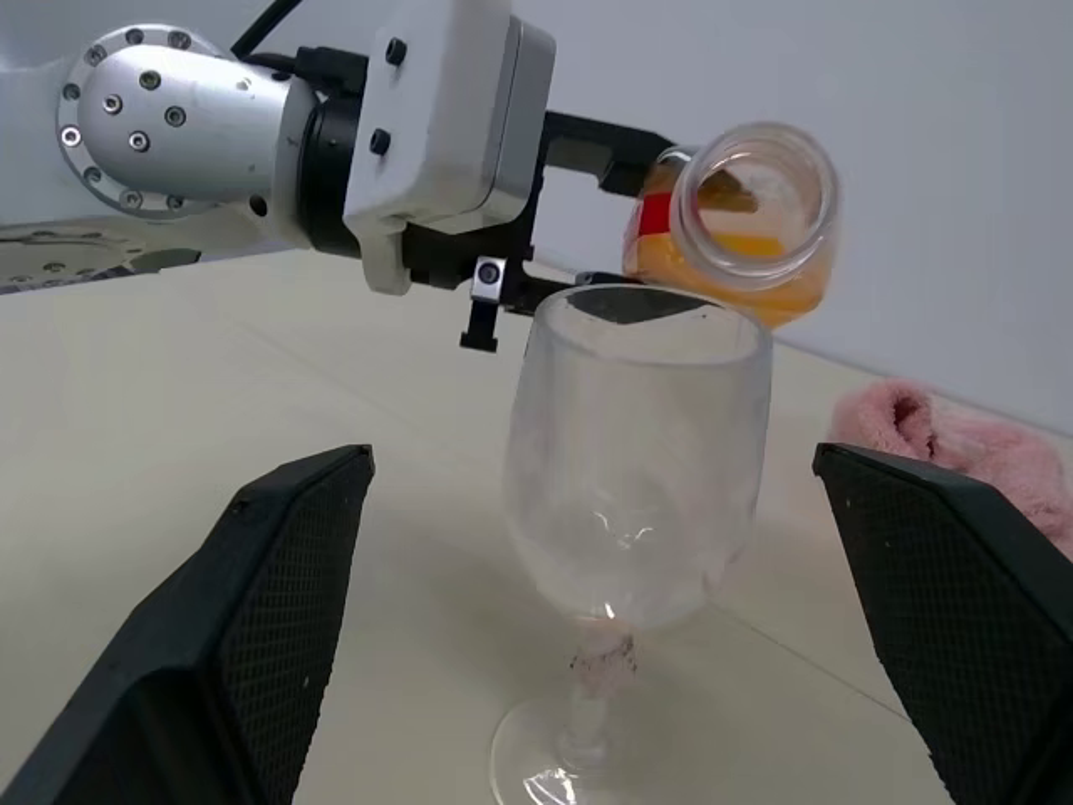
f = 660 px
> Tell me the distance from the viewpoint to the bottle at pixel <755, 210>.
About 18.1 cm
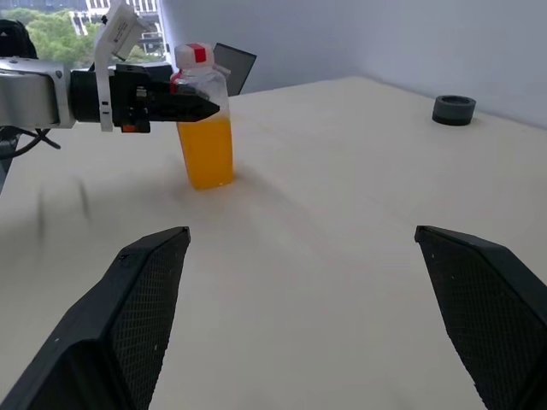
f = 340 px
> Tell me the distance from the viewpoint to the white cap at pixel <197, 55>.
About 34.4 cm
